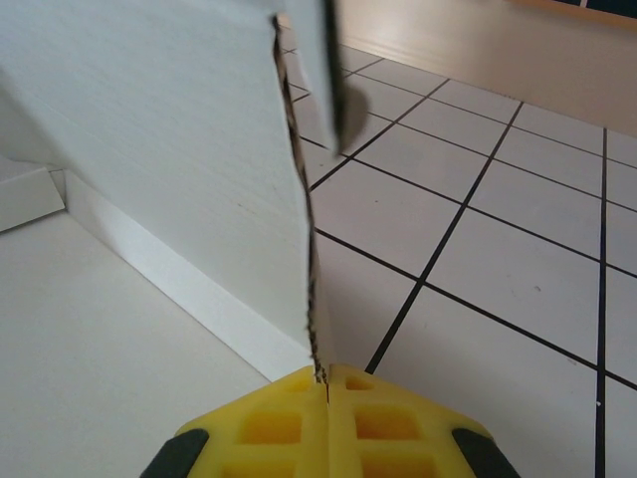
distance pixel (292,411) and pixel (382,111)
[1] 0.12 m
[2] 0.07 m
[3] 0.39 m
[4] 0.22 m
3

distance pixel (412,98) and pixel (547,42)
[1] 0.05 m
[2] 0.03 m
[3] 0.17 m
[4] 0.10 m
3

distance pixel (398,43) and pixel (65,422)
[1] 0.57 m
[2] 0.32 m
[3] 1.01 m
1

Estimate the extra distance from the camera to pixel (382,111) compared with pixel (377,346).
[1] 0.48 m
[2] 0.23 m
2

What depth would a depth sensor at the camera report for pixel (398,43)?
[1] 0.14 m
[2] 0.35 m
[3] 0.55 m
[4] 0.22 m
3

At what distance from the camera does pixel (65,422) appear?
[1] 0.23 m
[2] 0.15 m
2

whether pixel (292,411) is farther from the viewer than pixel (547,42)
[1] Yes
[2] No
2

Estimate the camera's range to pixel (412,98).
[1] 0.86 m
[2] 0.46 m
2

